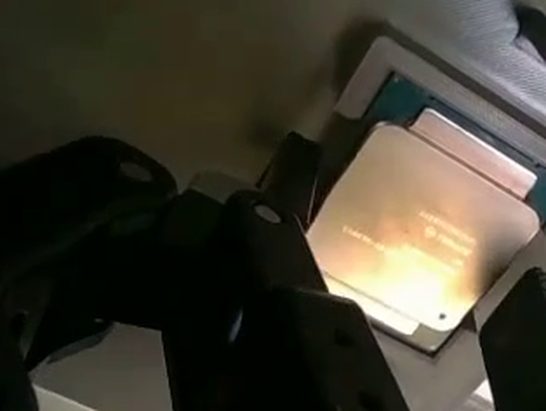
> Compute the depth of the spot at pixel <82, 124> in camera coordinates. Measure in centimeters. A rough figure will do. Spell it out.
Sixteen centimetres
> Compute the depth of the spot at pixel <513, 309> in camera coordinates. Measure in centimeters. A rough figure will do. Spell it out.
Fourteen centimetres
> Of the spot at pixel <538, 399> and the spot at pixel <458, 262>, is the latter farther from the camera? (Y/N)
Y
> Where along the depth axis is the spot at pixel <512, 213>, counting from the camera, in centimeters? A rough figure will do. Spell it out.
Fourteen centimetres
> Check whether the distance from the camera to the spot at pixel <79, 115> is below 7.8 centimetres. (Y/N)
N
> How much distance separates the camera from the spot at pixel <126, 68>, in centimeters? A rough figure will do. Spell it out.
Fifteen centimetres
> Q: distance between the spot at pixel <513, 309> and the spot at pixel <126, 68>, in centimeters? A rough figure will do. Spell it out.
Ten centimetres
